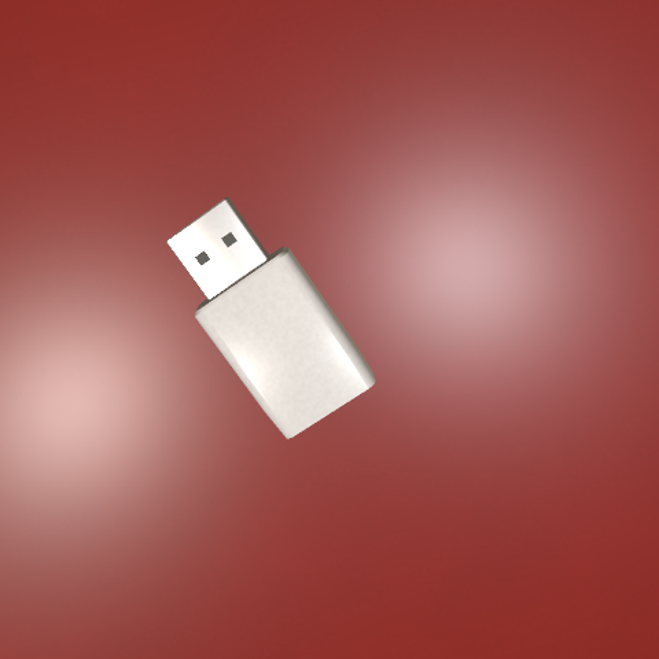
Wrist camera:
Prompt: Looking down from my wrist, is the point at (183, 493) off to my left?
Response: Yep.

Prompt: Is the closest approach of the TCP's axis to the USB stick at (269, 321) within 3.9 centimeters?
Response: Yep.

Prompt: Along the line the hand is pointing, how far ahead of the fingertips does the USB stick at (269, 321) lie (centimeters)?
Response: 3.4 centimeters.

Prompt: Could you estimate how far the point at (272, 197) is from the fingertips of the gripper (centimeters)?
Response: 6.4 centimeters.

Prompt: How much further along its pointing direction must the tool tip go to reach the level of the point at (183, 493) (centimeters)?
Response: 4.3 centimeters.

